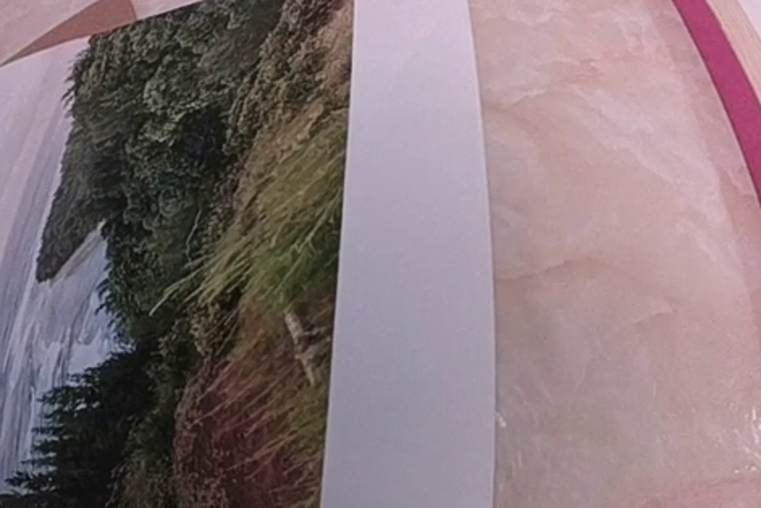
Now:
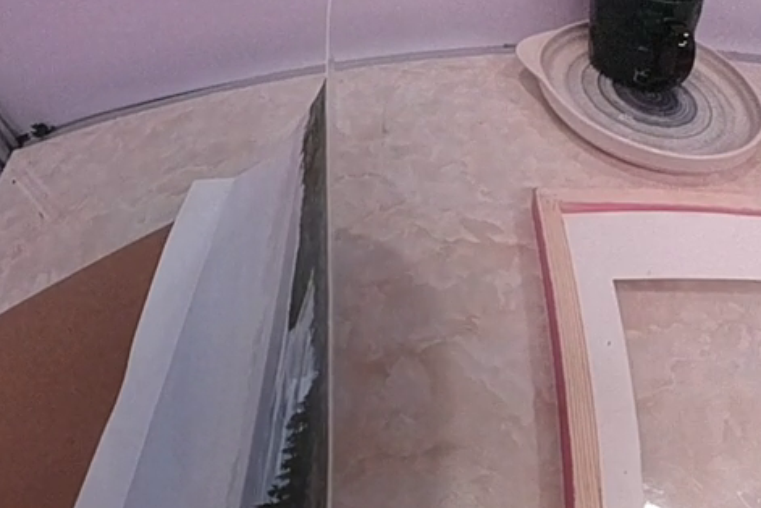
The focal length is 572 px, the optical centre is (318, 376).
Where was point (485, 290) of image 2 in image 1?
[600, 28]
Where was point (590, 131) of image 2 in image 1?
out of view
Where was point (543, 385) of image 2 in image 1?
[728, 166]
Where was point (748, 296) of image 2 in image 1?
out of view
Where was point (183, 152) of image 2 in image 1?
out of view
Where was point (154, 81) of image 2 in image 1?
out of view
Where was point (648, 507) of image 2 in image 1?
out of view
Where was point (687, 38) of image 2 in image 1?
out of view
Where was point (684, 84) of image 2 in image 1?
out of view
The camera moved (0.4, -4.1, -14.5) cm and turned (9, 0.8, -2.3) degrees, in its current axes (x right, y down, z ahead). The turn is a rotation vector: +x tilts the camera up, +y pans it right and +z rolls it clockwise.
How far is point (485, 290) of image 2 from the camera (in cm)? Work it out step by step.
Same point in image 1: (600, 28)
Lens distortion: too large to triangulate
Depth ~ 31.9 cm
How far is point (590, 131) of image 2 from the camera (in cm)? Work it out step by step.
Same point in image 1: out of view, so can't triangulate
Depth ~ 34.4 cm
